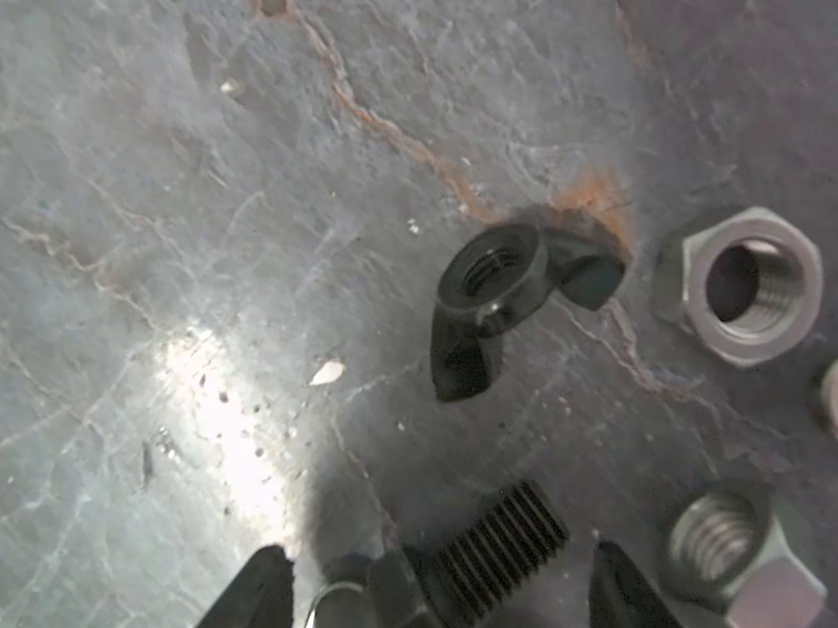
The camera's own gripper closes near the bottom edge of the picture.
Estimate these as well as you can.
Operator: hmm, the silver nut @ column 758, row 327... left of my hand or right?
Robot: right
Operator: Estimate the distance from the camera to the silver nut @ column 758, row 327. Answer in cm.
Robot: 10.2
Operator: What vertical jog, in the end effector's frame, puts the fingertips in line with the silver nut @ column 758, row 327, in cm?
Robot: 3.4 up
